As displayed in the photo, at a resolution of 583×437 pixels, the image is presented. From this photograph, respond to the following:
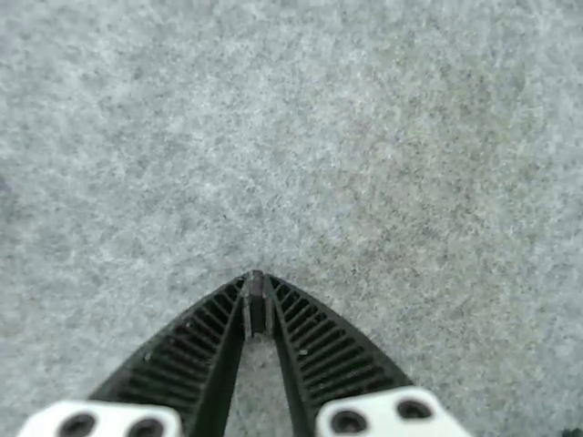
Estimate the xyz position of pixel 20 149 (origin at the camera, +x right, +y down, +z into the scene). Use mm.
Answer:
(-71, -18, 114)

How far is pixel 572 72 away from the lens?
5.58 inches

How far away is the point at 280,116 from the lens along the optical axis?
125 millimetres

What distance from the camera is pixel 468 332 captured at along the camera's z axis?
138 mm

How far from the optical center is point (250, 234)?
0.124 meters

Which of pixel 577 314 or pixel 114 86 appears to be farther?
pixel 577 314

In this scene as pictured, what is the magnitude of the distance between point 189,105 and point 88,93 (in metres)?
0.028

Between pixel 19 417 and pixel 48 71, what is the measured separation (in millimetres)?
97

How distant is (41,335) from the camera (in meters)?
0.116

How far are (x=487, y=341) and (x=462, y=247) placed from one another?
3.3cm

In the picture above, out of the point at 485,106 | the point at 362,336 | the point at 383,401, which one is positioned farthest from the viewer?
the point at 485,106

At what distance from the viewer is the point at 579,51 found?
0.142 meters

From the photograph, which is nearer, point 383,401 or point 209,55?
point 383,401

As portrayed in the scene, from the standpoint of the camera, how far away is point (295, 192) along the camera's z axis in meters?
0.126

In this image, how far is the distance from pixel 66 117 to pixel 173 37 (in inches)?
1.47

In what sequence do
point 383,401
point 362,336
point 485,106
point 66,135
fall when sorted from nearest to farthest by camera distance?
point 383,401, point 362,336, point 66,135, point 485,106

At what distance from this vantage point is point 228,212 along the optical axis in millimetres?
123

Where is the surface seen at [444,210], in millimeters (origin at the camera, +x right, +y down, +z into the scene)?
(53, -1, 135)

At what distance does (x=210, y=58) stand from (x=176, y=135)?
2.5cm

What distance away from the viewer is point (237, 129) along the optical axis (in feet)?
0.403

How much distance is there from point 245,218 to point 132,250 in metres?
0.034

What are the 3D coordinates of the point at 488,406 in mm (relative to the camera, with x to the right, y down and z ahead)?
(69, 64, 140)

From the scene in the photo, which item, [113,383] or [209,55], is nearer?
[113,383]
